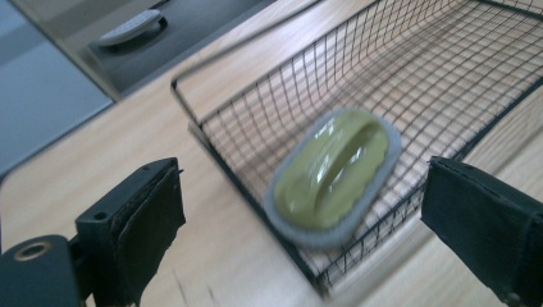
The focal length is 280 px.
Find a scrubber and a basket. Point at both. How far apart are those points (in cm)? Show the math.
Scrubber: pixel (332, 173), depth: about 20.9 cm
Basket: pixel (432, 62), depth: about 29.5 cm
Difference in the image plane: about 16.9 cm
Depth difference = 29.5 - 20.9 = 8.6 cm
Straight-line distance = sqrt(difference in the image plane^2 + depth difference^2) = sqrt(16.9^2 + 8.6^2) = 19.0 cm
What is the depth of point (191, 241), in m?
0.25
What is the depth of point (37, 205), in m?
0.33
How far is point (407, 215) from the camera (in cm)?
22.0
